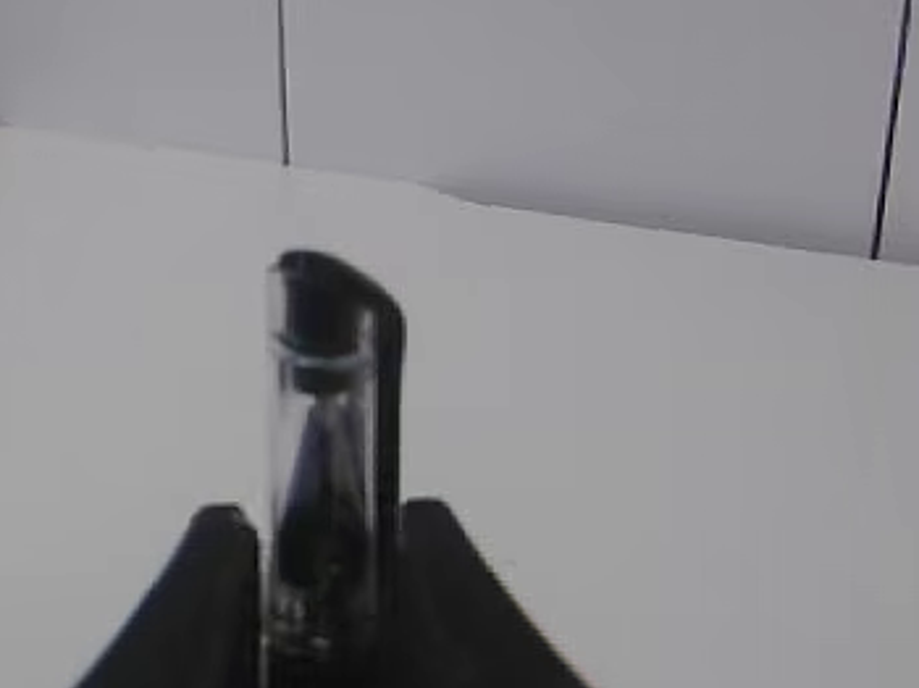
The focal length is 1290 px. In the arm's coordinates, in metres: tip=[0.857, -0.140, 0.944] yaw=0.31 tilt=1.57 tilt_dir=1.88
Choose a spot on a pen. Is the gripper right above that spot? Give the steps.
Pen: pixel (324, 560)
Spot straight below the gripper: (315, 539)
Offset right in the picture ~ 0.000 m
Offset up in the picture ~ -0.012 m
Picture right, in the arm's axes = (cos(yaw), sin(yaw)) = (cos(0.31), sin(0.31)) = (0.952, 0.305)
Picture up, in the arm's axes = (-sin(yaw), cos(yaw)) = (-0.305, 0.952)
Move = offset right * picture right + offset up * picture up = 0.000 * (0.952, 0.305) + (-0.012) * (-0.305, 0.952) = (0.004, -0.011) m
Target = tip + move = (0.857, -0.140) + (0.004, -0.011) = (0.861, -0.151) m
Length of the move = sqrt(0.004**2 + (-0.011)**2) = 0.012 m
Lined up (within 0.02 m)? 0.012 < 0.02, so yes
